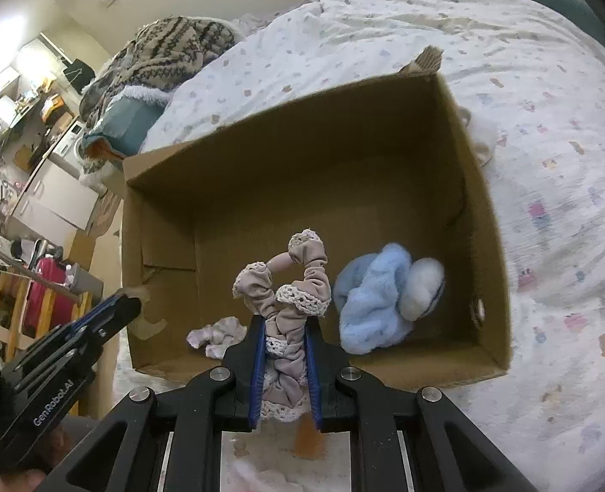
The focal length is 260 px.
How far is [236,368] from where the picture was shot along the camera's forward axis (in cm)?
8.0

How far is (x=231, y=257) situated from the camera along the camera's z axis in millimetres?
274

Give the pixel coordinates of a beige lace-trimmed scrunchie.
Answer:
(288,291)

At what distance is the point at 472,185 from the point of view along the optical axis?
12.5cm

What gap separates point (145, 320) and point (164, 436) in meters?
0.181

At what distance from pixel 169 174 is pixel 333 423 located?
0.231 m

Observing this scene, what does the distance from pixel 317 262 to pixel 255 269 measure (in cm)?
2.8

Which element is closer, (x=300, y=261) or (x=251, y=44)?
(x=300, y=261)

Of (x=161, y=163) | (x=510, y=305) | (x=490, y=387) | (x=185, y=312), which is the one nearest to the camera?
(x=510, y=305)

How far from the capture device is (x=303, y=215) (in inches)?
9.87

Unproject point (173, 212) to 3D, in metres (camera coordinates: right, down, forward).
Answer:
(-0.144, -0.039, 0.268)

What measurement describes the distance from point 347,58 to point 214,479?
0.618 m

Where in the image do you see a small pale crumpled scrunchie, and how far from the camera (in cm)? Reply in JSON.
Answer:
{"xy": [215, 333], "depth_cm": 23.0}

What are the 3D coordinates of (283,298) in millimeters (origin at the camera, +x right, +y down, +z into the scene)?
(-8, 22, 107)

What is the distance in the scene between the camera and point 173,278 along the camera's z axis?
253mm

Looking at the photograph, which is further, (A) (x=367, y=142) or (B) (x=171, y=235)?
(B) (x=171, y=235)

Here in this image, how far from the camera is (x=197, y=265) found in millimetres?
289

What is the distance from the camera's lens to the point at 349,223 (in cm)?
23.4

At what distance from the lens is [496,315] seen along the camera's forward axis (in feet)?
0.373
